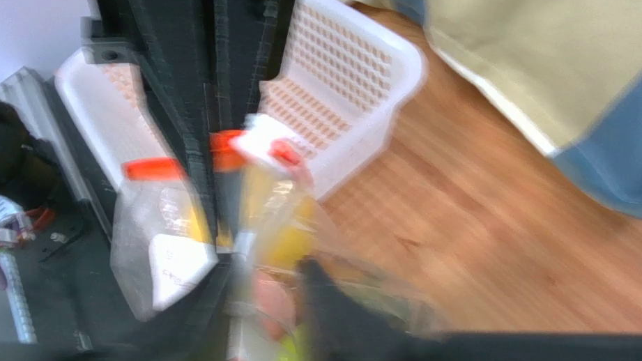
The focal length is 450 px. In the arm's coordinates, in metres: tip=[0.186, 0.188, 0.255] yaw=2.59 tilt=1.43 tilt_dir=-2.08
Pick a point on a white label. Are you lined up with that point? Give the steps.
White label: pixel (182, 257)
Going straight down, the gripper lands at: (266, 263)
Gap right in the picture ≈ -0.040 m
Gap up in the picture ≈ 0.015 m
Picture right, in the arm's axes = (cos(yaw), sin(yaw)) = (cos(2.59), sin(2.59)) = (-0.852, 0.524)
Picture up, in the arm's axes = (-sin(yaw), cos(yaw)) = (-0.524, -0.852)
Move = gap right × picture right + gap up × picture up = -0.040 × (-0.852, 0.524) + 0.015 × (-0.524, -0.852) = (0.026, -0.034) m
Goal = tip + move = (0.186, 0.188) + (0.026, -0.034) = (0.212, 0.154) m
Distance to move = √(0.026² + (-0.034)²) = 0.043 m
Lined up (within 0.02 m)? 0.043 ≥ 0.02, so no
